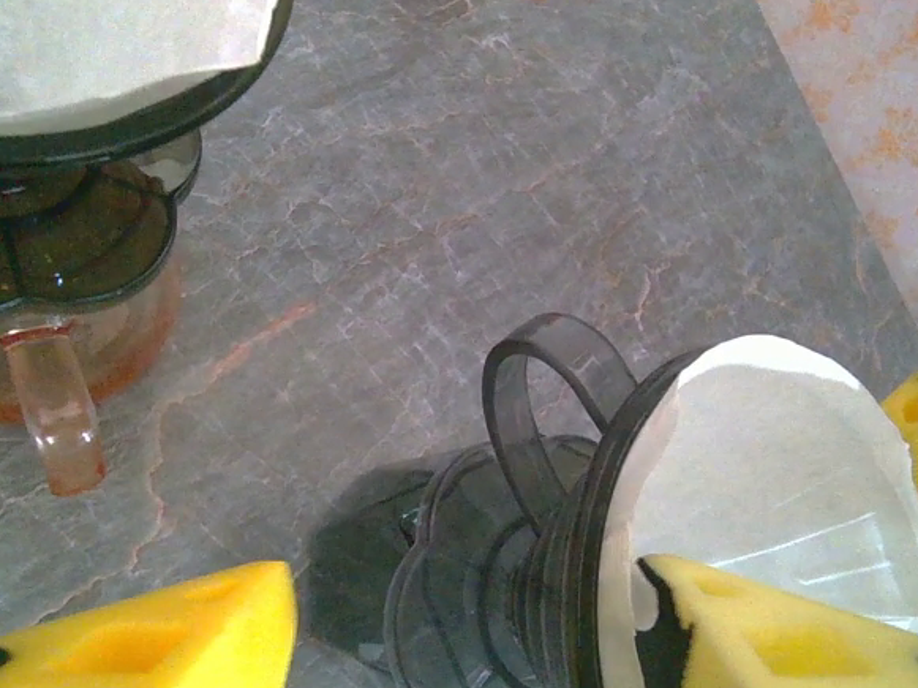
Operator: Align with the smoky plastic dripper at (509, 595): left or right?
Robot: Going by the photo, right.
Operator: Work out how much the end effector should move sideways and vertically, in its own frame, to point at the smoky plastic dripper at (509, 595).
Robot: It's 0.5 inches to the right and 2.0 inches down in the gripper's frame.
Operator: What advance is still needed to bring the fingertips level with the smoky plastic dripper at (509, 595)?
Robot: 1.9 inches along the approach axis.
